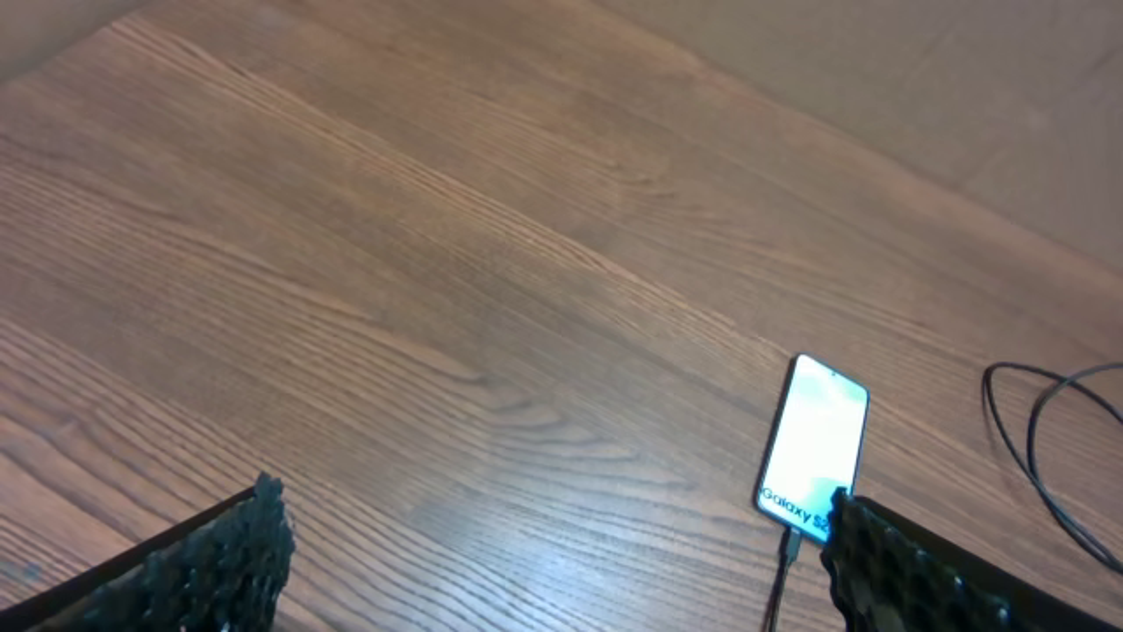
[INFO] width of the phone in scene: 7.9 cm.
[INFO] depth reading for the phone: 49.9 cm.
